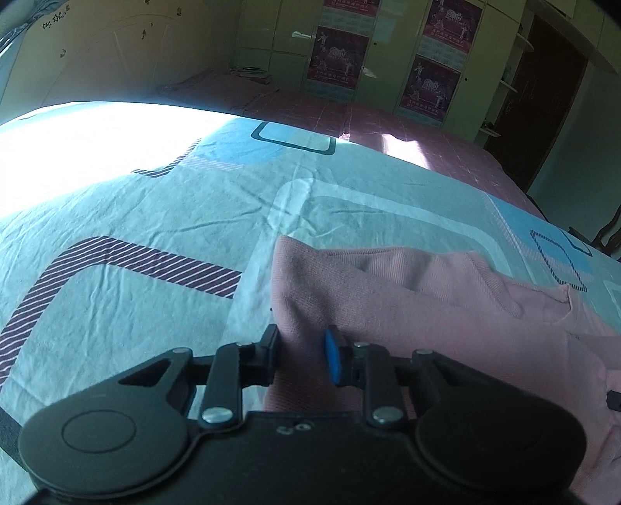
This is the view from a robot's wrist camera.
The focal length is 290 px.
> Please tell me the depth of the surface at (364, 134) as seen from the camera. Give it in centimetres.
109.4
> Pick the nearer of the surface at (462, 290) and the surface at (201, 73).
surface at (462, 290)
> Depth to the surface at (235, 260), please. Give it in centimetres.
19.5
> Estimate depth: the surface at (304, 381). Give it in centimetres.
13.3
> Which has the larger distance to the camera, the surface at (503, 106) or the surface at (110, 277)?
surface at (503, 106)
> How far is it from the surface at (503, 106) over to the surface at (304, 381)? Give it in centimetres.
320.7
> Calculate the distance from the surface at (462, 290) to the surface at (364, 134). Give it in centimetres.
105.0
